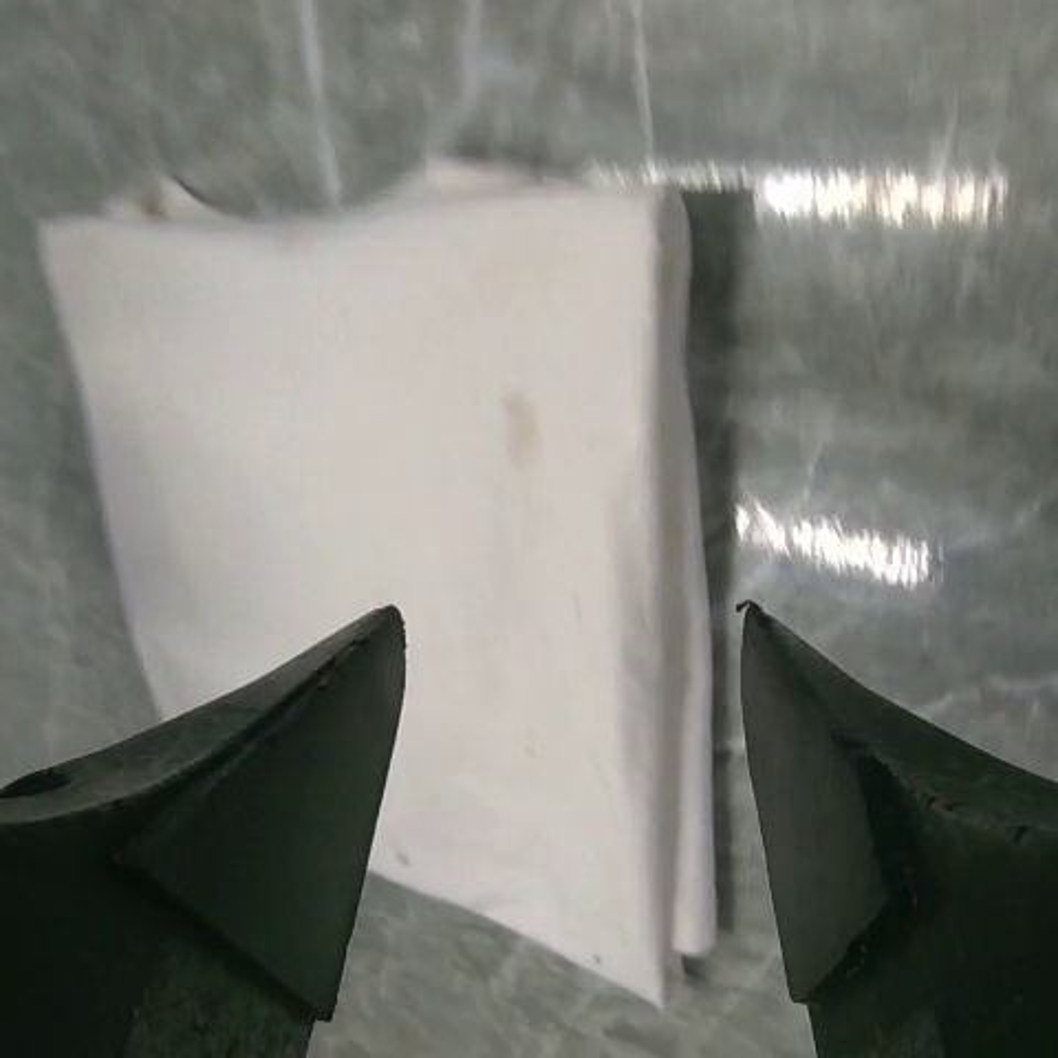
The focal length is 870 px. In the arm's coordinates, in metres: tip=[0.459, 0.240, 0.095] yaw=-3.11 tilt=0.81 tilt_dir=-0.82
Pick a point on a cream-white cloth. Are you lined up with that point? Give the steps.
Cream-white cloth: at (413, 402)
Spot straight below the gripper: (761, 524)
Gap right in the image ~ -0.091 m
Gap up in the image ~ 0.025 m
Image right, in the arm's axes = (cos(yaw), sin(yaw)) = (cos(-3.11), sin(-3.11)) = (-1.000, -0.032)
Image up, in the arm's axes = (-sin(yaw), cos(yaw)) = (0.032, -1.000)
Move = gap right * image right + gap up * image up = -0.091 * (-1.000, -0.032) + 0.025 * (0.032, -1.000) = (0.092, -0.022) m
Target = tip + move = (0.459, 0.240) + (0.092, -0.022) = (0.551, 0.218) m
Length of the move = sqrt(0.092**2 + (-0.022)**2) = 0.095 m
Lined up (within 0.02 m)? 0.095 >= 0.02, so no
